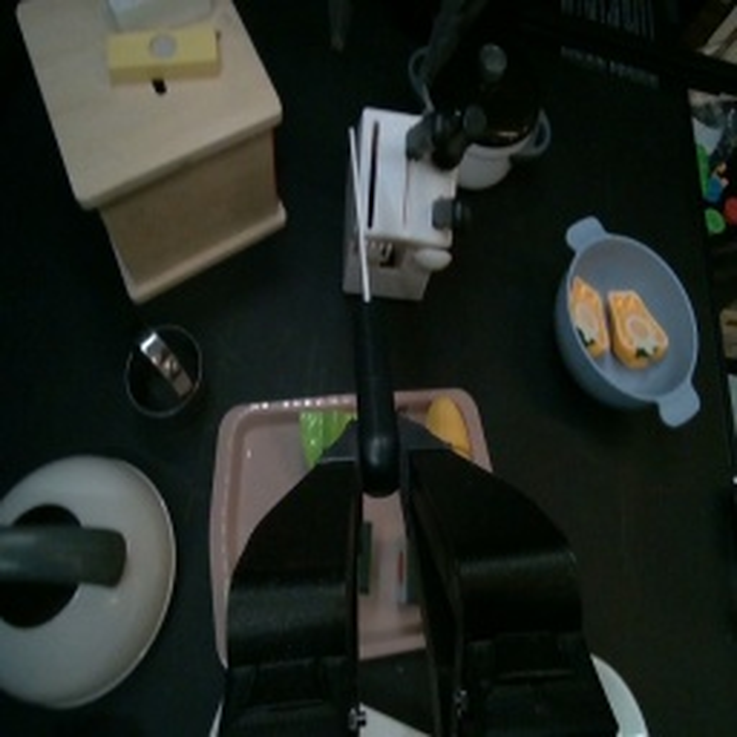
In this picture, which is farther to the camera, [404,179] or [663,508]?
[663,508]

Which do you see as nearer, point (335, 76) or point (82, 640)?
point (82, 640)

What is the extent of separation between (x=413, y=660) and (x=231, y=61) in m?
0.356

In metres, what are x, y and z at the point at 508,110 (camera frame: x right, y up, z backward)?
(0.125, 0.177, -0.406)

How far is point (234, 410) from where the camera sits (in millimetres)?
354

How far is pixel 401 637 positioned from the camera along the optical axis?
328 millimetres

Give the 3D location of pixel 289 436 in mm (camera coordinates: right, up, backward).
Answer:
(-65, -39, -362)

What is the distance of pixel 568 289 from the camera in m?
0.377

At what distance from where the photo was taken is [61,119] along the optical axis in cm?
29.8

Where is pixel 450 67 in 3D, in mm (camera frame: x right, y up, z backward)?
(74, 209, -411)

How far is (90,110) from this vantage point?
303 millimetres

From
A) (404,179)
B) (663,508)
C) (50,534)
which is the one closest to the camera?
(50,534)

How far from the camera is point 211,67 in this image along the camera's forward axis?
31.9 centimetres

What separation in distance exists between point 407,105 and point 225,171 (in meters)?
0.224

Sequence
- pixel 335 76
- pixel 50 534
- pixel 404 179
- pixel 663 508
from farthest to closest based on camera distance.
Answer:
pixel 335 76
pixel 663 508
pixel 404 179
pixel 50 534

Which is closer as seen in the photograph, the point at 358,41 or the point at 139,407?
the point at 139,407

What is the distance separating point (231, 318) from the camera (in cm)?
38.7

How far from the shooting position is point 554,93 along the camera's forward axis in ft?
1.662

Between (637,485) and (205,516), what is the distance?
36.0 cm

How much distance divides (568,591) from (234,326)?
1.150ft

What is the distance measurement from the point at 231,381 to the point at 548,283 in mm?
301

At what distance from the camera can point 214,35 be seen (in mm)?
322

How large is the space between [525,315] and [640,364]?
0.104 metres
